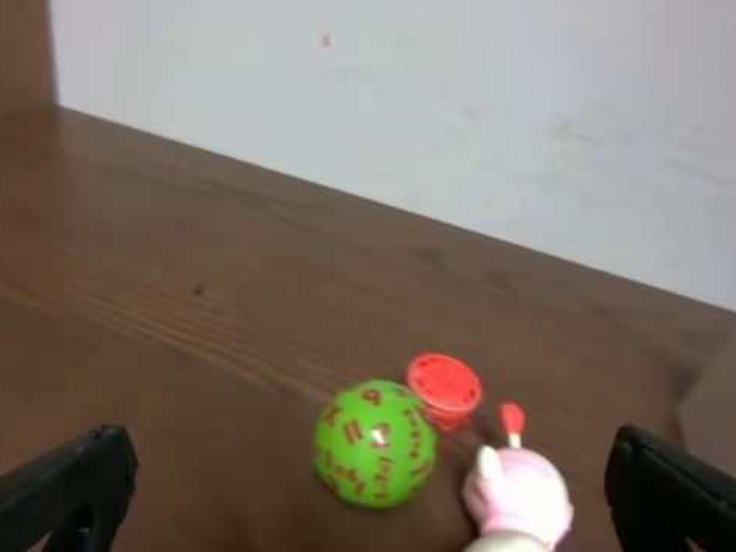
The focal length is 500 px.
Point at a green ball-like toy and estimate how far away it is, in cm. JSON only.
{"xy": [374, 439], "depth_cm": 23.8}
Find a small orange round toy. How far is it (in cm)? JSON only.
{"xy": [442, 381], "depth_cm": 33.9}
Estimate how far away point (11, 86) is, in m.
0.594
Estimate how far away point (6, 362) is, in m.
0.301
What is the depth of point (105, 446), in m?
0.089
